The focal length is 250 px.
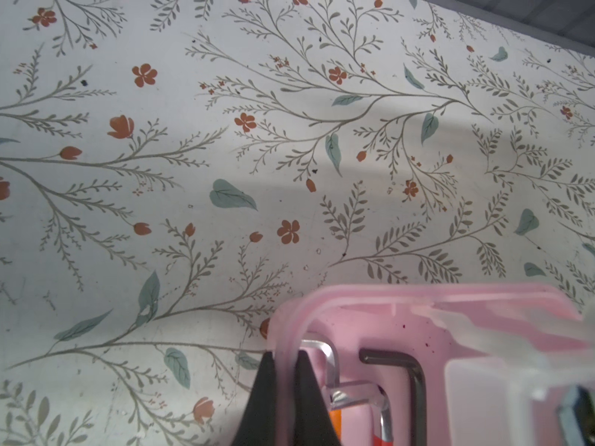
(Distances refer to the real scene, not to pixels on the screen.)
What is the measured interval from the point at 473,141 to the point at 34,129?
0.33 m

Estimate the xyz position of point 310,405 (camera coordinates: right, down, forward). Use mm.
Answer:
(3, 46, 69)

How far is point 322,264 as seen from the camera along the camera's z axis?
0.574 ft

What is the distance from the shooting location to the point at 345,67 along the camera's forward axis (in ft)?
0.71

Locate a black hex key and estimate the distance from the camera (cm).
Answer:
(417,394), 16.2 cm

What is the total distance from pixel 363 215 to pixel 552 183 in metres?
0.20

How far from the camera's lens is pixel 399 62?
0.765 ft

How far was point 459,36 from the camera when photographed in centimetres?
26.2

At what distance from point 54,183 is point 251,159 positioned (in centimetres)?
11.9

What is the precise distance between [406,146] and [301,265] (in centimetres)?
13.2

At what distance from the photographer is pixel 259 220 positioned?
169mm

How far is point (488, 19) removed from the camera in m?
0.28

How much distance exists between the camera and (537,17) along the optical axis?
1.051ft

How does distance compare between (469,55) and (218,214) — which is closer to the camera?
(218,214)

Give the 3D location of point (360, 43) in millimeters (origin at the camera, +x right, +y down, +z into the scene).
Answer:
(55, -149, 226)

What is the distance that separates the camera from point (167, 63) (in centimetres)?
17.4

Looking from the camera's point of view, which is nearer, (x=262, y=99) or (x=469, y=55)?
(x=262, y=99)

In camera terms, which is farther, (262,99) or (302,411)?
(262,99)
